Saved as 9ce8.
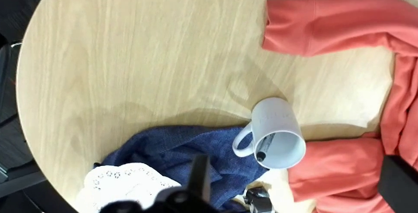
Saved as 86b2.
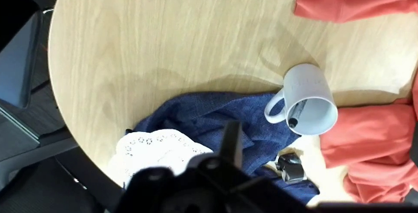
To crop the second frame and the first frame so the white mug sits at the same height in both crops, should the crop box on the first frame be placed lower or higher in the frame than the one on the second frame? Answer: lower
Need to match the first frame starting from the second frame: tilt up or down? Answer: up
